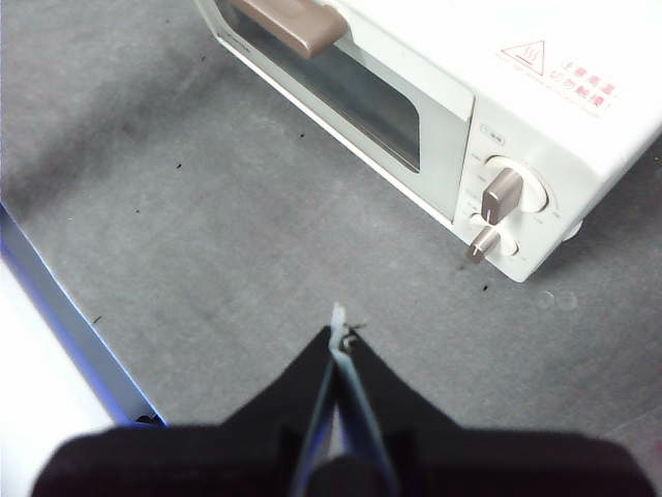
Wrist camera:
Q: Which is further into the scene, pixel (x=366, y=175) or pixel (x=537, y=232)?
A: pixel (x=366, y=175)
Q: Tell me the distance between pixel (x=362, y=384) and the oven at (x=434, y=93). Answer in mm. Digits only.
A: 171
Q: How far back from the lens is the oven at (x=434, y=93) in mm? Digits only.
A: 226
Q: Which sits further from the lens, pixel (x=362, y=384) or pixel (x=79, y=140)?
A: pixel (x=79, y=140)
